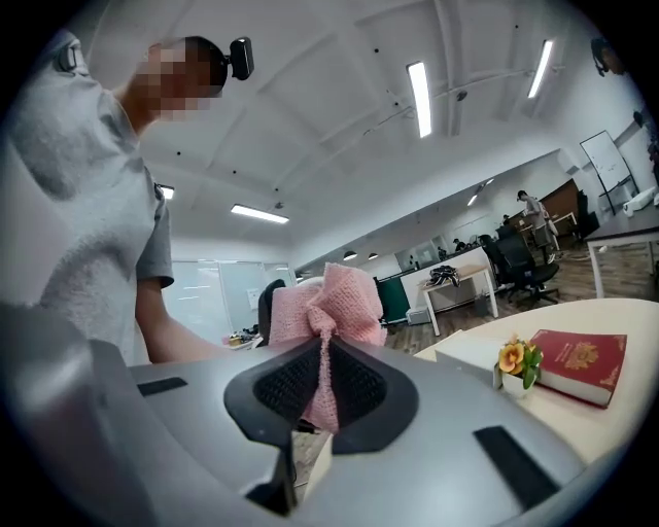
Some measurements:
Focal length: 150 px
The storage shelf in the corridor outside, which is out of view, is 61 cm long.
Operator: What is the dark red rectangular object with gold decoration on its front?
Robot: A hardcover book
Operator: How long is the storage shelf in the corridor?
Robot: 61 cm
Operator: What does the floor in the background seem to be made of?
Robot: The floor seems to be made of wood or wood-look planks.
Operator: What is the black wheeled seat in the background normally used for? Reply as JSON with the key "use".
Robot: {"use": "sitting at a desk"}
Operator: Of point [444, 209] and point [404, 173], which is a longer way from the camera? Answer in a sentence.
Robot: Ranking point [444, 209] and point [404, 173] by depth, the farther comes out as point [444, 209].
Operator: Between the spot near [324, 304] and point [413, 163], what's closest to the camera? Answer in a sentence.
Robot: Out of the spot near [324, 304] and point [413, 163], closest to the camera is the spot near [324, 304].
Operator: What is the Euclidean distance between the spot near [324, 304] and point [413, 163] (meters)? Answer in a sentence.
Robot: A string stretched from the spot near [324, 304] to point [413, 163] would measure 3.97 m.
